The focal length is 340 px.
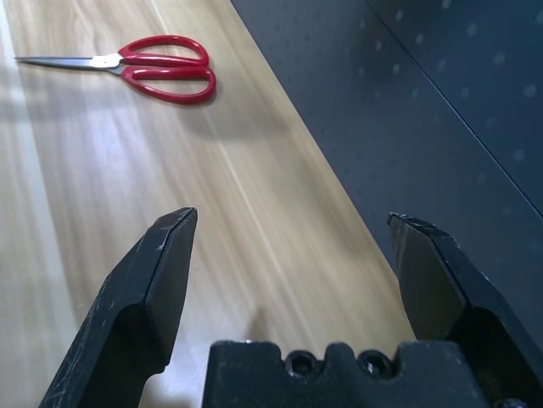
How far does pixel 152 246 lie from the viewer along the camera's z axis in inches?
3.72

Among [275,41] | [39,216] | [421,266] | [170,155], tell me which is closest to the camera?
[421,266]

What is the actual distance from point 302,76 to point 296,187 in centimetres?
11.7

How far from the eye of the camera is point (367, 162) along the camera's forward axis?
28.2 centimetres

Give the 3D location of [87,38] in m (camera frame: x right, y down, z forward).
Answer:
(-0.170, -0.154, 0.316)

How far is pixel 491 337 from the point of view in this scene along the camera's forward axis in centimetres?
7.5

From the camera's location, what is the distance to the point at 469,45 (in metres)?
0.196

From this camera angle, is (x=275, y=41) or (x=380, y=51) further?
(x=275, y=41)

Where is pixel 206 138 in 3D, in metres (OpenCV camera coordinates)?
(-0.053, -0.056, 0.298)

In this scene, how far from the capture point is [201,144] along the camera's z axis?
0.959ft

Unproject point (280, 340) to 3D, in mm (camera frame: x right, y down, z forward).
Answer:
(9, 93, 224)

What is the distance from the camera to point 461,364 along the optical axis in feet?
0.199

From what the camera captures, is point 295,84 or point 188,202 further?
point 295,84

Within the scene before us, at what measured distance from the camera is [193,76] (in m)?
0.332

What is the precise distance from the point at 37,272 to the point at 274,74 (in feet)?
0.950

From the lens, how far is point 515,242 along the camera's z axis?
0.645 feet

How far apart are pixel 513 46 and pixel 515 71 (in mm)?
13

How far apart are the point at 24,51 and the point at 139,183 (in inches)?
6.36

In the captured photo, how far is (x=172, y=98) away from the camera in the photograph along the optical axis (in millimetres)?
306

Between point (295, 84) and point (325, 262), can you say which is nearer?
point (325, 262)

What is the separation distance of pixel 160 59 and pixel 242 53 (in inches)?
3.80

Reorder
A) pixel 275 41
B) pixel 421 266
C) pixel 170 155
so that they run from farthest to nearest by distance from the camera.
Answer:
pixel 275 41
pixel 170 155
pixel 421 266

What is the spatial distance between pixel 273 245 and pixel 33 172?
179 mm
